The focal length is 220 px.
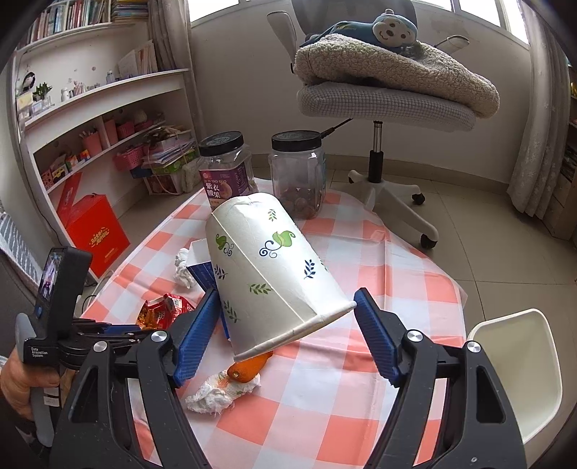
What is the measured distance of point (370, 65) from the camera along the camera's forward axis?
339mm

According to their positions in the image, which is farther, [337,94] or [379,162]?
[379,162]

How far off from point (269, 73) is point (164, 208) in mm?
960

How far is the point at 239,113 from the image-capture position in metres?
1.163

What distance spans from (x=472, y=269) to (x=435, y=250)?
0.166m

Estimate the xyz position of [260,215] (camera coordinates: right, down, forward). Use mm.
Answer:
(-15, -11, 119)

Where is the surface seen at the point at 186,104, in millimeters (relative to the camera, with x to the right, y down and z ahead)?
(-627, -808, 1088)

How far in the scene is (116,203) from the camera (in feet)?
3.641

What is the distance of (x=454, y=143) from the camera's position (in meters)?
0.916

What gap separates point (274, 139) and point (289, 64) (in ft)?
3.023

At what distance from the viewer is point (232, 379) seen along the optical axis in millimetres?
191

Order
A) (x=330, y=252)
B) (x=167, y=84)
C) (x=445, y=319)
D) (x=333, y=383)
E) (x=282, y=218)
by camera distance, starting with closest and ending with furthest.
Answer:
(x=282, y=218)
(x=333, y=383)
(x=445, y=319)
(x=330, y=252)
(x=167, y=84)

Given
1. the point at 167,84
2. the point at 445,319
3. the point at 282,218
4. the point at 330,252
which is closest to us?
the point at 282,218

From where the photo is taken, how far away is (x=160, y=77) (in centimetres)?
81.3

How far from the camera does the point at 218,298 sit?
11.2 centimetres

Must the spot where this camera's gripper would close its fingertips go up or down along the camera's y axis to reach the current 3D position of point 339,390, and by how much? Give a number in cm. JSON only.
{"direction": "down", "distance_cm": 13.1}

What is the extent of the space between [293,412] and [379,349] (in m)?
0.175

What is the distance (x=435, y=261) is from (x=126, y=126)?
163.5 centimetres

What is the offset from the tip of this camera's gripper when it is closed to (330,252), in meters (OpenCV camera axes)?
(0.068, -0.009, 0.231)

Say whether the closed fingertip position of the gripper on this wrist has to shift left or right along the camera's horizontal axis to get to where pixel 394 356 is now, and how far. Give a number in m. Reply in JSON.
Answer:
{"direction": "right", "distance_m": 0.038}

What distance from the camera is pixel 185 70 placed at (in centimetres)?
91.4

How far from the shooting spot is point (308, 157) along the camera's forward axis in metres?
0.370

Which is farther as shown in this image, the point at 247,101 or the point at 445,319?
the point at 247,101

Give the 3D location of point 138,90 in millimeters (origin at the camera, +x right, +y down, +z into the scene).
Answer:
(-733, -710, 723)

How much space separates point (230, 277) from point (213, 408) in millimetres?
181

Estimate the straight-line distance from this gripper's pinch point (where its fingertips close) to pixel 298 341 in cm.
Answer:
15.1

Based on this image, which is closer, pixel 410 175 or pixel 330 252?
pixel 330 252
